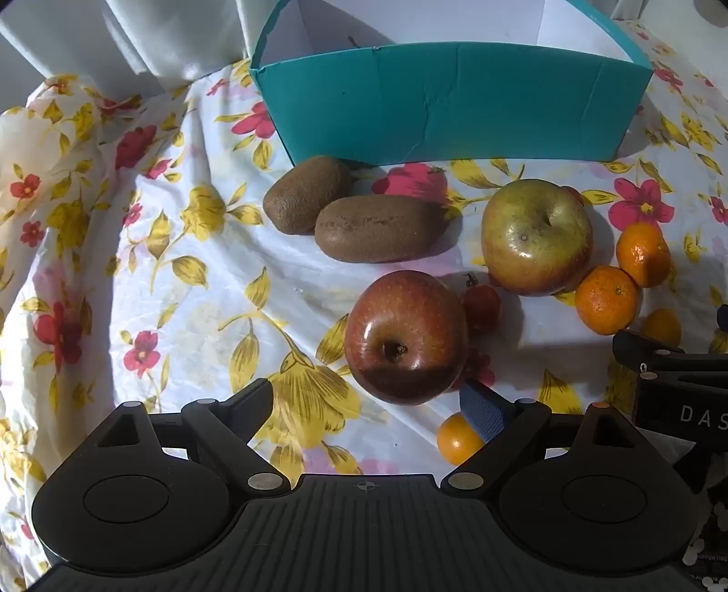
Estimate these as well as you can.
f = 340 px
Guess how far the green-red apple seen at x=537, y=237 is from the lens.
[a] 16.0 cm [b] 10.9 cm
[a]
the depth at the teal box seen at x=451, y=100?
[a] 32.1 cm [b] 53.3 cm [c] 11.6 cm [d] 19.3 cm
[d]
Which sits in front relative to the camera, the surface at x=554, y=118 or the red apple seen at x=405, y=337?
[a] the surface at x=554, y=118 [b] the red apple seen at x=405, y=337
[b]
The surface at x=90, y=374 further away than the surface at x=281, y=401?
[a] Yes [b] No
[a]
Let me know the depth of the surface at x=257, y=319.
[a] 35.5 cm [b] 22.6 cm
[b]
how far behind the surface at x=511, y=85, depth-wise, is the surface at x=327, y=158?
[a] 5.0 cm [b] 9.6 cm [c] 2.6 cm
[a]
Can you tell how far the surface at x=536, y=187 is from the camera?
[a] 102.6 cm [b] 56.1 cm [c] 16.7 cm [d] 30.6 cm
[c]
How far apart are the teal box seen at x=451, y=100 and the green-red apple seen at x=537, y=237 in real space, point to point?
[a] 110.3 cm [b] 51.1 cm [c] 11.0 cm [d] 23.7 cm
[c]
